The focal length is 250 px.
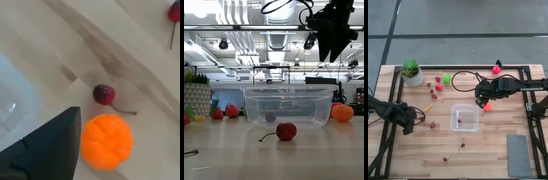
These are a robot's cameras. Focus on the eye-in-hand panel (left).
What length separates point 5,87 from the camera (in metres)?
0.267

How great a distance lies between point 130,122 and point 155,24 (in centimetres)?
11.2

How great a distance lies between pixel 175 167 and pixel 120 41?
153 mm

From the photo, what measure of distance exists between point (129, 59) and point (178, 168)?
133 millimetres

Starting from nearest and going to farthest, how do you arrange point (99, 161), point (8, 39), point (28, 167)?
point (28, 167) < point (99, 161) < point (8, 39)

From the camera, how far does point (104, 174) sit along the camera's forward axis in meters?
0.271

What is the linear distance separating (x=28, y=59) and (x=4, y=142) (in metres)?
0.086

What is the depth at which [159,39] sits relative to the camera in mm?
274

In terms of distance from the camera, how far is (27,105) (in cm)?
26.9

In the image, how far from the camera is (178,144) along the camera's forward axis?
0.900 ft

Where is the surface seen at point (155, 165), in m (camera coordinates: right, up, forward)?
(0.071, -0.082, 0.273)

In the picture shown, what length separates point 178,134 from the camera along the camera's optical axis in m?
0.274

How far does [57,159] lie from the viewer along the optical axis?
0.077 m

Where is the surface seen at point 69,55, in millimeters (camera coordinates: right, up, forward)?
(-21, 36, 270)

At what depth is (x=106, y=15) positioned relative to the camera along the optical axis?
0.891 ft

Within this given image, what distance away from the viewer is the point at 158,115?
27.3 cm

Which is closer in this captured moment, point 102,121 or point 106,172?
point 102,121

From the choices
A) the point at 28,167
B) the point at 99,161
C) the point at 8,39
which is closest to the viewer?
the point at 28,167

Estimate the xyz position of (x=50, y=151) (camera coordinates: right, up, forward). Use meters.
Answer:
(-0.011, -0.017, 0.072)

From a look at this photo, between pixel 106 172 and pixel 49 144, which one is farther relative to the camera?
pixel 106 172

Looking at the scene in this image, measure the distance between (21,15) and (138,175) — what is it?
0.689 ft

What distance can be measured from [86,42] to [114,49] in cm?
3.0
